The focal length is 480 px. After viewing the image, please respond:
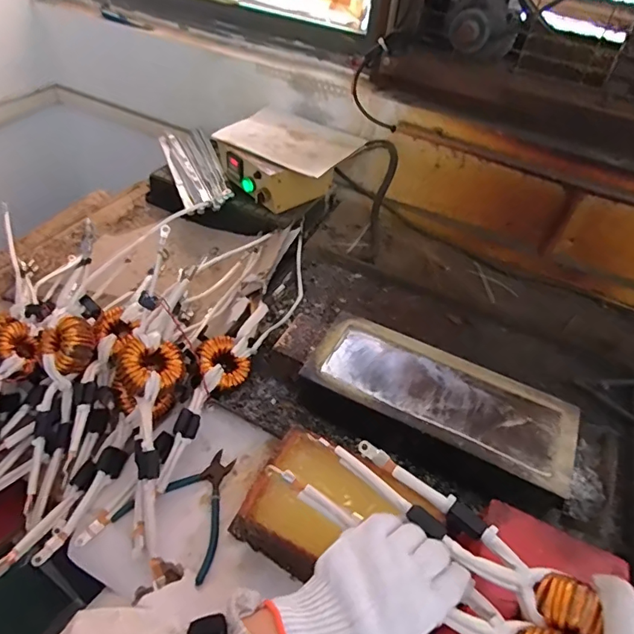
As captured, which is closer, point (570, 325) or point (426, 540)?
point (426, 540)

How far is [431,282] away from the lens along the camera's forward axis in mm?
946

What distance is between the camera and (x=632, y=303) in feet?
3.04

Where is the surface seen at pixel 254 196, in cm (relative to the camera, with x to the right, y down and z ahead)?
(-12.3, -23.8, 94.6)

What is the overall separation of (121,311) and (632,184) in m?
0.88

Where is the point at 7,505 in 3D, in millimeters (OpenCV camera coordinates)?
(-387, 236, 599)

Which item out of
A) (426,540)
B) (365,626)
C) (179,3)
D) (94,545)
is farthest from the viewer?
(179,3)

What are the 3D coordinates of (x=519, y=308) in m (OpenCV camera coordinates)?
(0.382, -0.016, 0.902)

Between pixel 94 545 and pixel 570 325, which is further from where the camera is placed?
pixel 570 325

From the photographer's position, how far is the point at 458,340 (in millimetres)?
796

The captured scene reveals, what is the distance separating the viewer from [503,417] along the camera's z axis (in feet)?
1.98

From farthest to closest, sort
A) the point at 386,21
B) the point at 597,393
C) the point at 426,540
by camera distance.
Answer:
the point at 386,21 → the point at 597,393 → the point at 426,540

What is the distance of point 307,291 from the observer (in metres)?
0.86

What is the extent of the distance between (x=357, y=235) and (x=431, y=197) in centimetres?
17.4

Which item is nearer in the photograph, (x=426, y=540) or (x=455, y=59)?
(x=426, y=540)

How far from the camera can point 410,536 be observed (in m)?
0.36

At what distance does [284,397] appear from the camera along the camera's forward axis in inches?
27.14

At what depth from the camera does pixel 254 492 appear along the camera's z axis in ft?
1.70

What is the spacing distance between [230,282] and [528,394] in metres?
0.51

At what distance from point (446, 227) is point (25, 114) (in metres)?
1.12

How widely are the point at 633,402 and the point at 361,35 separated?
2.750ft

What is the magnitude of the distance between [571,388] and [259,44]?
0.96 m

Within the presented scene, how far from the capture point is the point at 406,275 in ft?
3.13
